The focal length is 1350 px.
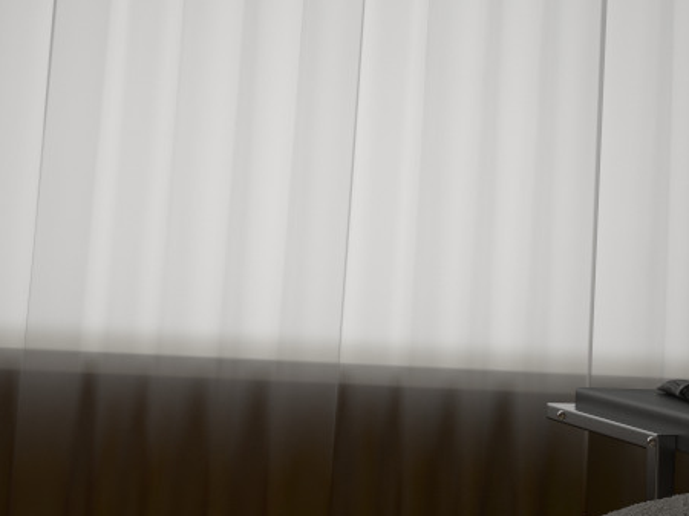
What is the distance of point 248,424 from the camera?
239 centimetres

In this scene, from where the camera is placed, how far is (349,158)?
238 centimetres

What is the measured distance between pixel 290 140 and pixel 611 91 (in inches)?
24.1

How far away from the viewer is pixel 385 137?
7.90 ft

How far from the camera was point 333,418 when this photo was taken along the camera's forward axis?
7.83 ft

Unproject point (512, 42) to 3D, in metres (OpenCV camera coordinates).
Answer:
(0.31, -0.40, 2.46)

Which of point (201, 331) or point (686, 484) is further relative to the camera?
point (686, 484)

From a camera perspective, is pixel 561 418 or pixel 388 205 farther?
pixel 388 205

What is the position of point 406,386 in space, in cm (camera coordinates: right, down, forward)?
(11, 23, 243)

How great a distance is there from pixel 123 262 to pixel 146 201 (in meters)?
0.11

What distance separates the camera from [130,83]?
232 centimetres

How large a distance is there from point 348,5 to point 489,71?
28 centimetres

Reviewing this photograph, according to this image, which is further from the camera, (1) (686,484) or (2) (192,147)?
(1) (686,484)

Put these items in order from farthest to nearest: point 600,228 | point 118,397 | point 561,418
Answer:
point 600,228
point 118,397
point 561,418

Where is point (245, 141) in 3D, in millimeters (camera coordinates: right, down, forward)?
(-171, -202, 2335)

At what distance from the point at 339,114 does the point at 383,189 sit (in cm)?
16

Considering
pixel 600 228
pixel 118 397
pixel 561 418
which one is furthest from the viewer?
pixel 600 228

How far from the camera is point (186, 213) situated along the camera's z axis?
2.33 m

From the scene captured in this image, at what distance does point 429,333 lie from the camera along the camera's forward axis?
7.91 ft

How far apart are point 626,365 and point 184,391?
0.81 metres

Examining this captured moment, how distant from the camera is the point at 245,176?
2339 millimetres

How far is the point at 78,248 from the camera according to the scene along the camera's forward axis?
230 cm

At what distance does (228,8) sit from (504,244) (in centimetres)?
65
